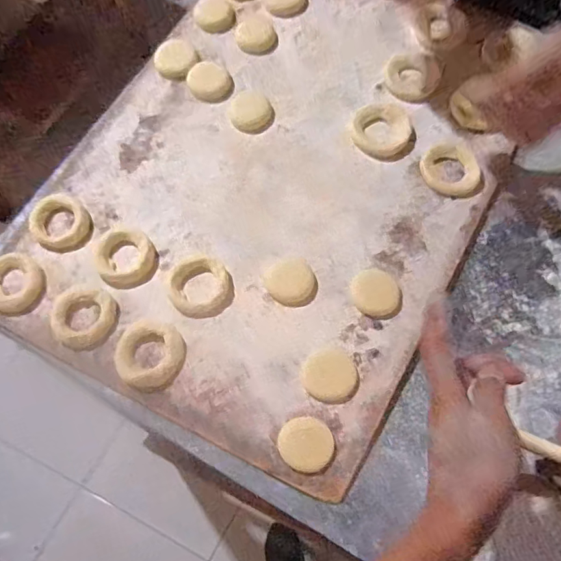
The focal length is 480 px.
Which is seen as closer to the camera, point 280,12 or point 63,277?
point 63,277

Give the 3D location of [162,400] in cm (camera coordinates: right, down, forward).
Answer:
(-11.2, 11.5, 44.7)

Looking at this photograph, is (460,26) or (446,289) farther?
(460,26)

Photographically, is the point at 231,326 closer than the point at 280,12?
Yes

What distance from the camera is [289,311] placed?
1.603ft

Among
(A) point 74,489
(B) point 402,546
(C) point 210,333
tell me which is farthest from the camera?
(A) point 74,489

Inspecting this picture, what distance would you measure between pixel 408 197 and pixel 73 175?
36.8 centimetres

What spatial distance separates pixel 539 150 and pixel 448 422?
412 millimetres

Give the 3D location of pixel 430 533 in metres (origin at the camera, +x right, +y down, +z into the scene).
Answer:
(0.092, 0.155, 0.273)

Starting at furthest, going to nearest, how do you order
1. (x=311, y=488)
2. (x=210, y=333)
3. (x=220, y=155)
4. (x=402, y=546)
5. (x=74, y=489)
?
1. (x=74, y=489)
2. (x=220, y=155)
3. (x=210, y=333)
4. (x=311, y=488)
5. (x=402, y=546)

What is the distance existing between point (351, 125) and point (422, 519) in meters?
0.441

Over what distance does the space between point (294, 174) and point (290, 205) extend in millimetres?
37

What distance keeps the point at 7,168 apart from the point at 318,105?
1.408m

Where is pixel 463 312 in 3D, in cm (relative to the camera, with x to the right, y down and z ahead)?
(18.7, 3.6, 49.5)

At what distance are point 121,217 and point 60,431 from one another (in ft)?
3.782

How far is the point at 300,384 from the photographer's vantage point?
0.451 metres

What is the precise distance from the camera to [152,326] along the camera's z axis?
474 millimetres

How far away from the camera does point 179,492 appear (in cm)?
125.3

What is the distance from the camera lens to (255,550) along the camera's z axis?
117.9cm

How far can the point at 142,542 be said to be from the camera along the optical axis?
1.213 meters

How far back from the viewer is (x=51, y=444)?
1416 mm

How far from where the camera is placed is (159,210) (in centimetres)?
54.2

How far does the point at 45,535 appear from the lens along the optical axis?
1250 millimetres
